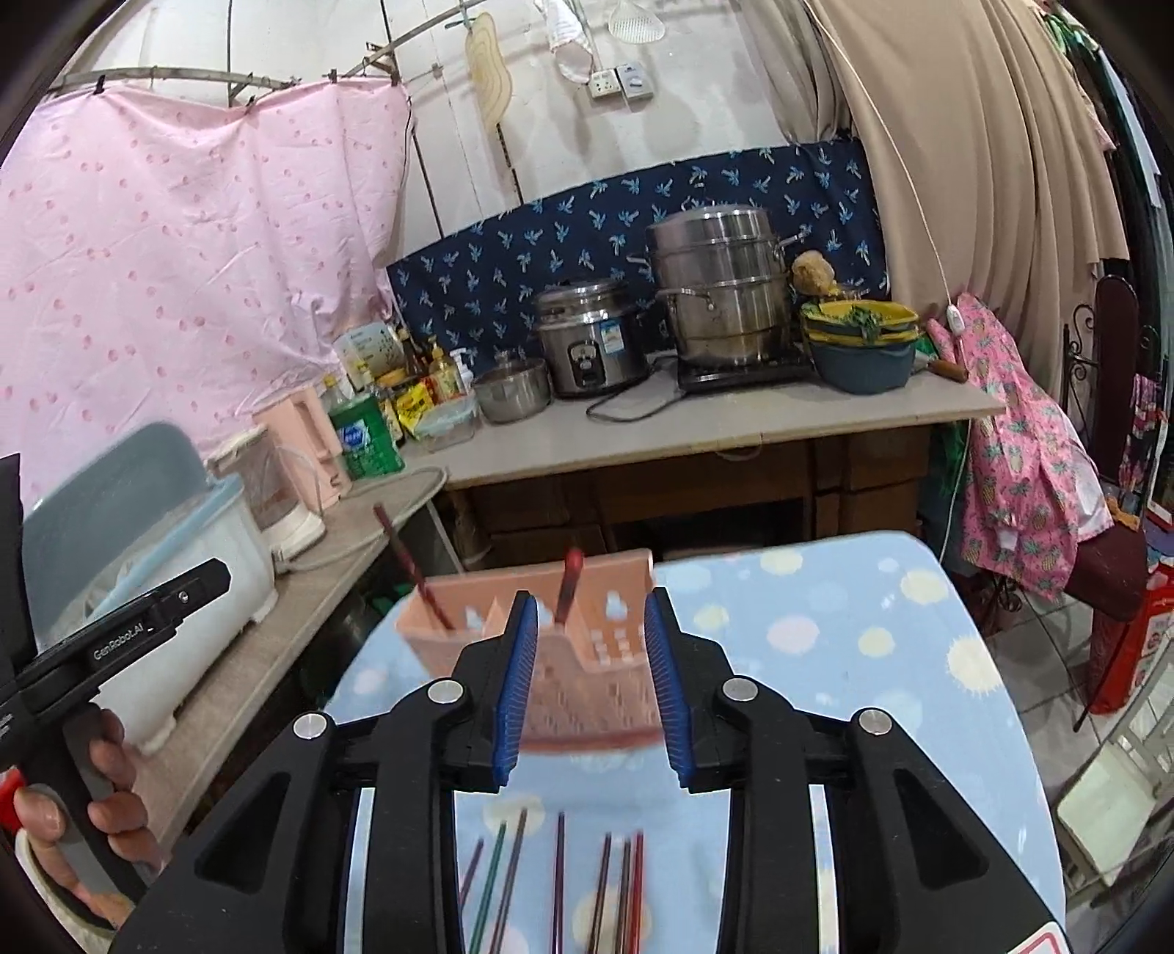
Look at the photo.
<question>From the camera's view, which of left or right makes the statement 'the rice cooker located at (x=593, y=352) lies to the ___ of the red chopstick located at (x=381, y=514)' untrue?</question>
<answer>left</answer>
<question>If the robot exchanged the positions of the red chopstick located at (x=381, y=514) and the rice cooker located at (x=593, y=352), would the red chopstick located at (x=381, y=514) appear on the right or left of the rice cooker located at (x=593, y=352)?</question>
<answer>right</answer>
<question>If a gradient fades the image to black at its bottom edge, which of the rice cooker located at (x=593, y=352) or the red chopstick located at (x=381, y=514) would be dimmed more?</question>
<answer>the red chopstick</answer>
